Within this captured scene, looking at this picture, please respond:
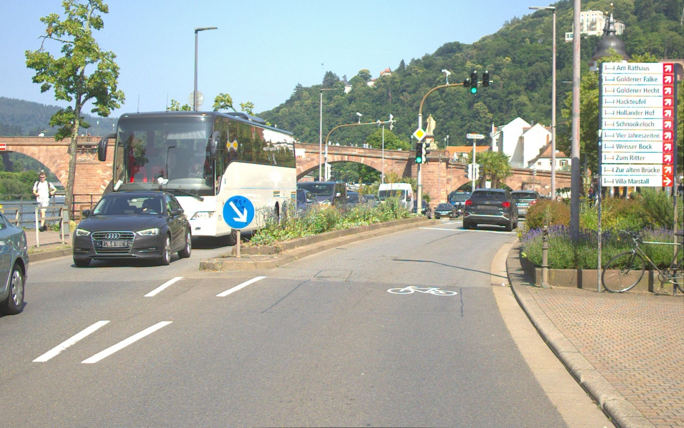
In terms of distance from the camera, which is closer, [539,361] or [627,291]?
[539,361]

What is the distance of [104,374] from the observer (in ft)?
32.0

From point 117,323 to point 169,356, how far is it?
262cm

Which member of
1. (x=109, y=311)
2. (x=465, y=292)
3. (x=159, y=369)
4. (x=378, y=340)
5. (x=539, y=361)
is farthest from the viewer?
(x=465, y=292)

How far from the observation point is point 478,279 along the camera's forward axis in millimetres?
19776

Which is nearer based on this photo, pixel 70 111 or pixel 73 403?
pixel 73 403

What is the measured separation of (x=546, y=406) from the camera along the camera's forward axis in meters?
8.48

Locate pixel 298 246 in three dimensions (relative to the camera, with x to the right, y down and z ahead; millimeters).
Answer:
(-823, 742, 24428)

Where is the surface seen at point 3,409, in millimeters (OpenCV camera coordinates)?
(-2267, 1332, 8213)

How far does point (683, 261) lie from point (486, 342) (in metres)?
6.68

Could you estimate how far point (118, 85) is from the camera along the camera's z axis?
3637 cm

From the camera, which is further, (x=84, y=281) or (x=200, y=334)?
(x=84, y=281)

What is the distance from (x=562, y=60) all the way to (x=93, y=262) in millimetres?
19437

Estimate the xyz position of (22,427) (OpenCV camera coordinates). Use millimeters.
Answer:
(-1999, 1364, 7698)

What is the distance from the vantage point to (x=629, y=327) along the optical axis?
1291 cm

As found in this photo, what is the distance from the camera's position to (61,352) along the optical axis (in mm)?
10926

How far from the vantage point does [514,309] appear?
15.3 m

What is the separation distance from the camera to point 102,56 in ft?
117

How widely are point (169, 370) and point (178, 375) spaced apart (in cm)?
19

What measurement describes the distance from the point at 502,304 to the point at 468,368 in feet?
17.9

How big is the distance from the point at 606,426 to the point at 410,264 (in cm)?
1490

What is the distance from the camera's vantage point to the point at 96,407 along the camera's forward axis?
8334 millimetres

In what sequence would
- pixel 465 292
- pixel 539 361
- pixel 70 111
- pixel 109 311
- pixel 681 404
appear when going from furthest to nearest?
pixel 70 111 → pixel 465 292 → pixel 109 311 → pixel 539 361 → pixel 681 404
